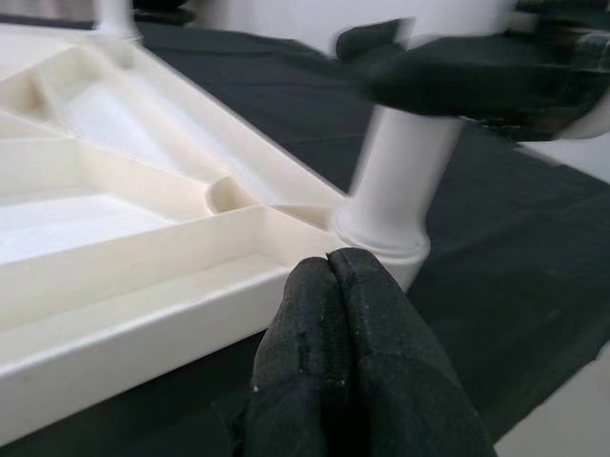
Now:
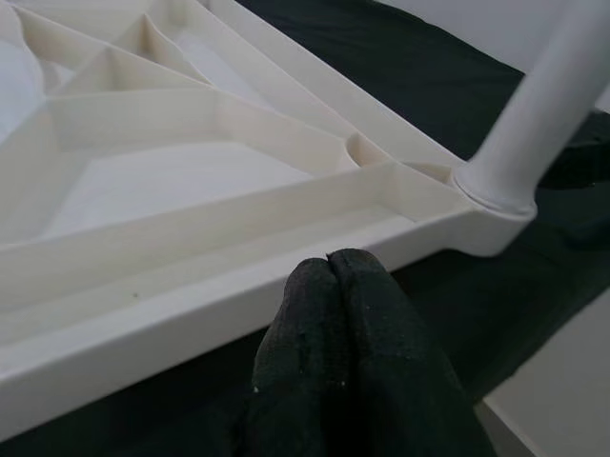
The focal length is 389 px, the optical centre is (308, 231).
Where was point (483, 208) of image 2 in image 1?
hidden
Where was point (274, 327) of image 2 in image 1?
on the gripper
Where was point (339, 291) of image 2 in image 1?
on the gripper
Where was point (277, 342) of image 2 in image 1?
on the gripper
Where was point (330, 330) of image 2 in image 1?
on the gripper
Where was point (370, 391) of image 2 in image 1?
on the gripper
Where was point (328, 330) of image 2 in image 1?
on the gripper
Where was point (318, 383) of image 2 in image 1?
on the gripper
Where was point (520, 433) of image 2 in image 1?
out of view
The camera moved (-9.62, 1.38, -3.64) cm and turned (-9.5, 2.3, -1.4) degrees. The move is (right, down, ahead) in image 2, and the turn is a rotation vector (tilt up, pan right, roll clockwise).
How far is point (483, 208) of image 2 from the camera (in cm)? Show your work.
In image 1: hidden, so can't triangulate
Estimated depth ≈ 22.4 cm
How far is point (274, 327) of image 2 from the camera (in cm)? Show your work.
In image 1: it moves with the camera, so can't triangulate
Estimated depth ≈ 7.3 cm
